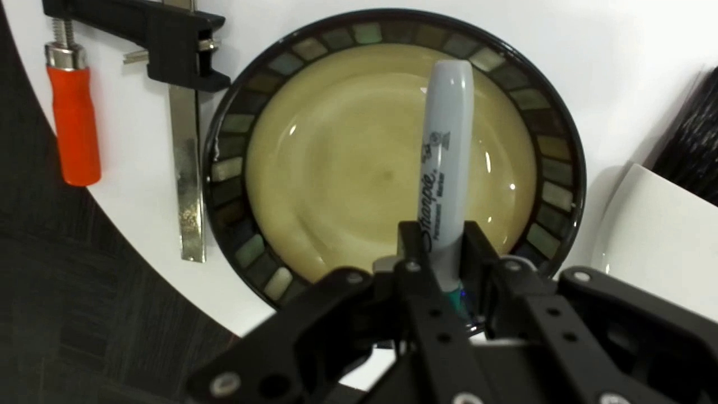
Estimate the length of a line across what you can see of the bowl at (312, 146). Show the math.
Actual size ≈ 18.7 cm
Edges: (205, 172), (576, 129)
Size in the image = √((576 - 205)² + (172 - 129)²) = 373 px
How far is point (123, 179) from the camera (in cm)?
29.1
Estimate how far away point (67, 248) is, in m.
1.338
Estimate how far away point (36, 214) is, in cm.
129.0
